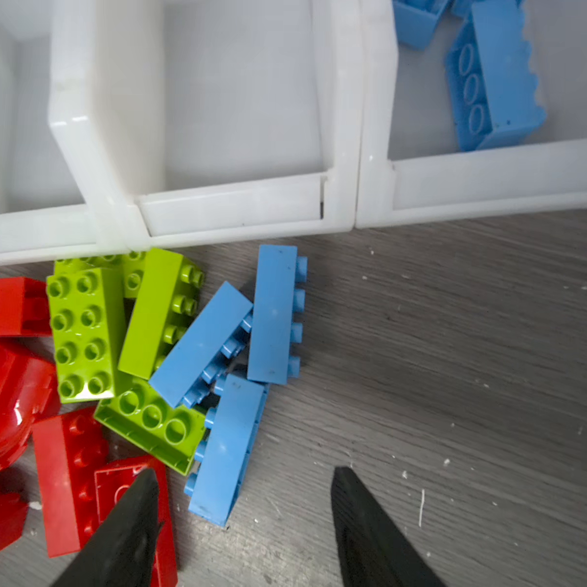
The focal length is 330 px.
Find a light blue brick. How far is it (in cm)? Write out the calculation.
Location: (273, 365)
Endpoints: (272, 382), (283, 246)
Span in pixels = sqrt((283 - 272)^2 + (382 - 246)^2) = 136 px
True span ≈ 6.3 cm
Distance from the camera = focal length * true span / span in pixels = 330 * 6.3 / 136 = 15.3 cm
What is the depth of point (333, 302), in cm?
18.7
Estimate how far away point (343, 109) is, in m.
0.128
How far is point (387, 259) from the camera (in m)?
0.185
